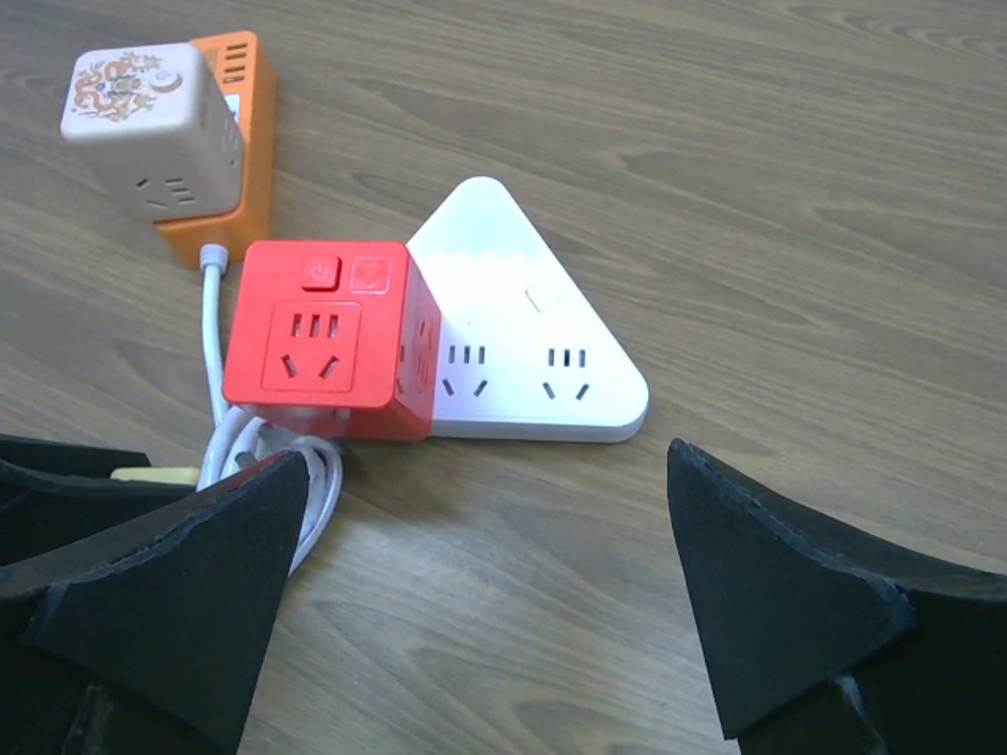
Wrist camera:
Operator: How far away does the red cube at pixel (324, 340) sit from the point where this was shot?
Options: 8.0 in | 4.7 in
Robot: 8.0 in
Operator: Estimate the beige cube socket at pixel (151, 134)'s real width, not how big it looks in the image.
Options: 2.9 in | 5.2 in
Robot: 2.9 in
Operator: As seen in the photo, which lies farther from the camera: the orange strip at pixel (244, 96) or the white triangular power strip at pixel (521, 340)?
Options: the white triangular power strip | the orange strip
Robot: the orange strip
